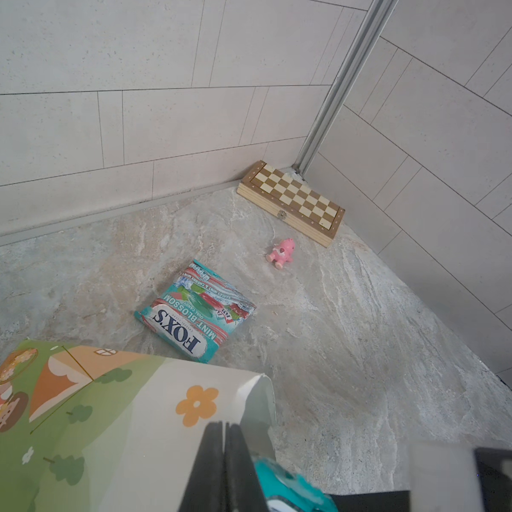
[request] After a horizontal flip of the image, would the teal-red packet near (202,306) sit on the right side of the pink toy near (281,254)?
[reply] yes
[request] In a horizontally flipped copy of this photo, which side would the teal-red packet near (202,306) be on compared with the pink toy, left or right?
[reply] right
